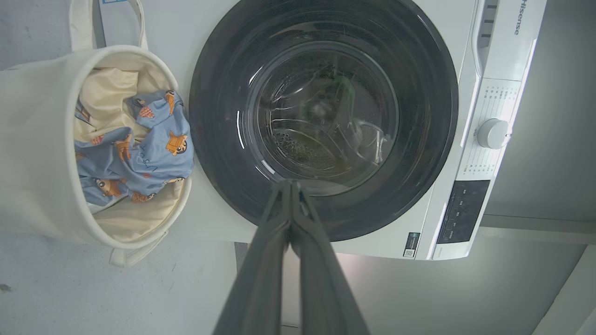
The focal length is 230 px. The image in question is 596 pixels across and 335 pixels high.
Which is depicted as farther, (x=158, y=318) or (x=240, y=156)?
(x=158, y=318)

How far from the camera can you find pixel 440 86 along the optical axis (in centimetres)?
37.9

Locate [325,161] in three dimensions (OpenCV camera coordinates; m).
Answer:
(0.061, -0.002, 0.501)

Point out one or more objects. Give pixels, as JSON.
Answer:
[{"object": "door", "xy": [321, 117]}, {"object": "basket", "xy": [32, 153]}]

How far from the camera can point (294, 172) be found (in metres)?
0.514

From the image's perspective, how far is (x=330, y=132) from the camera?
0.480 meters

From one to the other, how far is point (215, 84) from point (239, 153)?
14.1 centimetres

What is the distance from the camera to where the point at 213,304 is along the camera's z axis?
1167 millimetres

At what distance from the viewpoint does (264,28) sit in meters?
0.394

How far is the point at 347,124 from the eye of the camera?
1.543 ft

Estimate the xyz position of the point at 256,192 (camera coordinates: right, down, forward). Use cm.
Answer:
(-8.8, 6.5, 49.2)

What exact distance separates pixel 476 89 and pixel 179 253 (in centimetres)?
101.9

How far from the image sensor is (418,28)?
361 mm

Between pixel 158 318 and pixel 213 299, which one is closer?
pixel 158 318

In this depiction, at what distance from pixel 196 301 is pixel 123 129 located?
3.182 ft

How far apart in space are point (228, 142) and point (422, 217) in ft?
1.484

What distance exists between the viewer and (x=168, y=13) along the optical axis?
16.30 inches

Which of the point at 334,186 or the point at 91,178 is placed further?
the point at 334,186
